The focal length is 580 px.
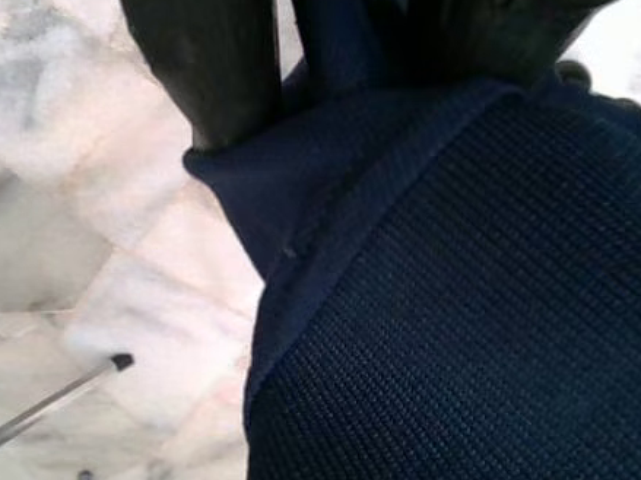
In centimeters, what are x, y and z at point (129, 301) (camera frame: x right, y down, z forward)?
(-31.2, 10.0, 93.6)

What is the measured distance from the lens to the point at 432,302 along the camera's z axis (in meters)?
0.066

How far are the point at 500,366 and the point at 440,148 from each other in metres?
0.025

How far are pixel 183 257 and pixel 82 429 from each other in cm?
44.1

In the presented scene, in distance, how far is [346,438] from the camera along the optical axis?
0.068 m

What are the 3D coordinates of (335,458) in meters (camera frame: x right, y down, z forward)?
(0.002, 0.025, 0.067)

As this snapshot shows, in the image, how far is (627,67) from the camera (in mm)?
726

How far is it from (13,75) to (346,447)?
2.856 feet

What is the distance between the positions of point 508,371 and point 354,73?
39mm

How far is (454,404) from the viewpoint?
6.4 centimetres

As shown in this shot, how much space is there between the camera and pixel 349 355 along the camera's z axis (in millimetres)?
70

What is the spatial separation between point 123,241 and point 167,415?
353mm

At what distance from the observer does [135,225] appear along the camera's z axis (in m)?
0.875

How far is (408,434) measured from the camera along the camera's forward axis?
6.5 centimetres

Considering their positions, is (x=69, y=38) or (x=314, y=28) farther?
(x=69, y=38)

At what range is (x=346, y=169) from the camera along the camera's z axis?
0.070 meters

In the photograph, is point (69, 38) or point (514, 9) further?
point (69, 38)

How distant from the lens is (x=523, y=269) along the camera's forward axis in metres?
0.063

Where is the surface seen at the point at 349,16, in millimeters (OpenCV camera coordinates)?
(4, -28, 72)

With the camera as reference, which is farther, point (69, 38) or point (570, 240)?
point (69, 38)
